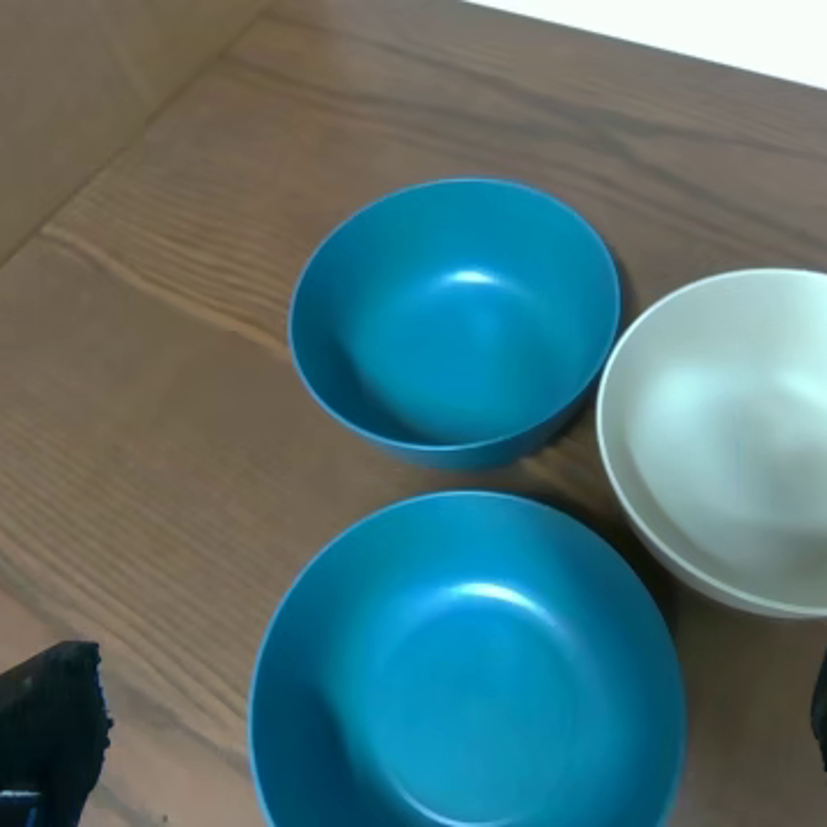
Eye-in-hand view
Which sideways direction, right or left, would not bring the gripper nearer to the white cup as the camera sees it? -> left
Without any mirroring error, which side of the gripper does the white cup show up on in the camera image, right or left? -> right
